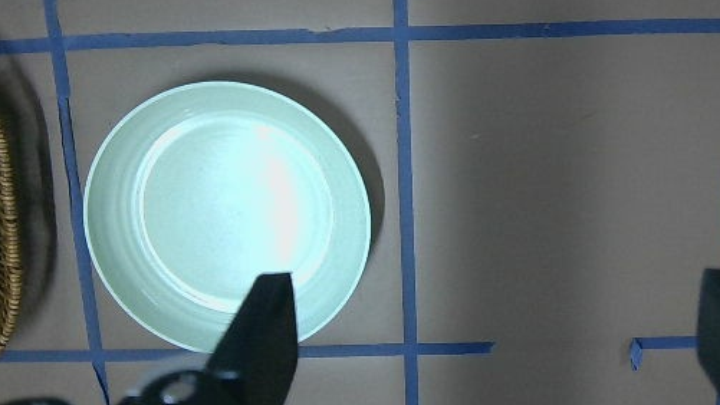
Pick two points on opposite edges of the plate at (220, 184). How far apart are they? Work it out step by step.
Physical size ≈ 19.6 cm
Edges: (85, 231), (367, 196)
Size in the image = sqrt((367 - 85)^2 + (231 - 196)^2) = 284 px
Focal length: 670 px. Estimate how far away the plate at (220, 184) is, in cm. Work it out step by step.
Distance from the camera = focal length * physical size / size in the image = 670 * 19.6 / 284 = 46.2 cm
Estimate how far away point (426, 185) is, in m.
0.481
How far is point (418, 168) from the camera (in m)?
0.478
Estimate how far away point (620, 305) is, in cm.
49.9
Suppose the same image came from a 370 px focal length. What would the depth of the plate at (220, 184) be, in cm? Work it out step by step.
Distance from the camera = focal length * physical size / size in the image = 370 * 19.6 / 284 = 25.5 cm
